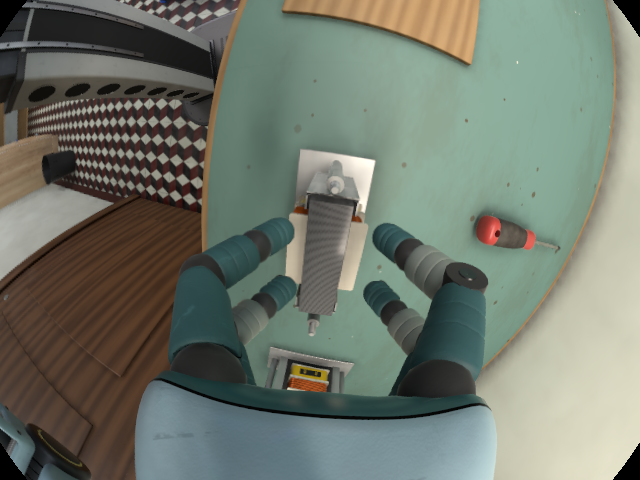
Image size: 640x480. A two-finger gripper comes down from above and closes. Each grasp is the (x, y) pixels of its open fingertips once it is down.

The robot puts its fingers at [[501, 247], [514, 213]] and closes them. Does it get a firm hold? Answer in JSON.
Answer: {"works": true}

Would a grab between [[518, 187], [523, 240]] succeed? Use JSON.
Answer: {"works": false, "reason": "finger_hits_object"}

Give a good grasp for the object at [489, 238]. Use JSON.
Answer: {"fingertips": [[497, 249], [511, 210]]}

